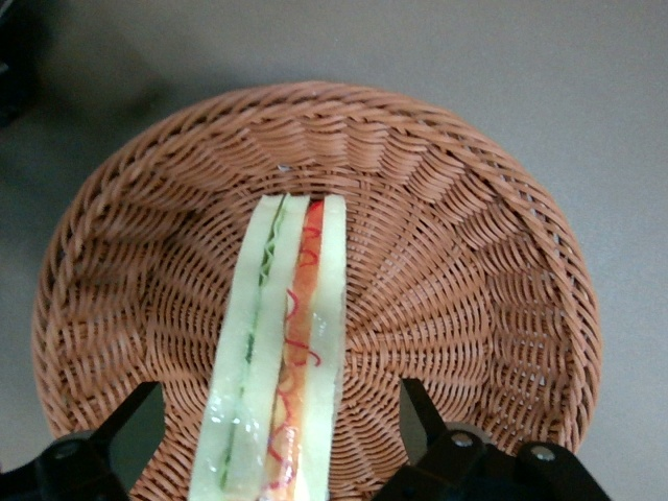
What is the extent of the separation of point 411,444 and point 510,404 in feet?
0.455

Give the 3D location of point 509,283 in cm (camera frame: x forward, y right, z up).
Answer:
(22.3, 9.6, -1.5)

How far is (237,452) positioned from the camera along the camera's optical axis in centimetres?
14.6

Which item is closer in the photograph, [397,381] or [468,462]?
[468,462]

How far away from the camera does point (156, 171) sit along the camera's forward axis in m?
0.194

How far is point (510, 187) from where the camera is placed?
7.15 inches

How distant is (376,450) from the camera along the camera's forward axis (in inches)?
10.46

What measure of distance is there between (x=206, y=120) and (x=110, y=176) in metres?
0.054

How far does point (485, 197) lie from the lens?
195mm

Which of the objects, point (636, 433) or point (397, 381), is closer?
point (397, 381)

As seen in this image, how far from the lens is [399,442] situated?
10.39 inches

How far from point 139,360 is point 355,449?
0.151 meters

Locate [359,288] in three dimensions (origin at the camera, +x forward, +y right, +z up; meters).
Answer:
(0.240, 0.013, -0.019)

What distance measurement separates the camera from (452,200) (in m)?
0.214

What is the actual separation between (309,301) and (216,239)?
0.087 metres

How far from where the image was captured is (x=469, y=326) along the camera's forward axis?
9.58 inches

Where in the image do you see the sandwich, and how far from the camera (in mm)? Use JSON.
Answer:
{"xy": [282, 344], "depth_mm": 169}

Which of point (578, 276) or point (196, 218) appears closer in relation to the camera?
point (578, 276)
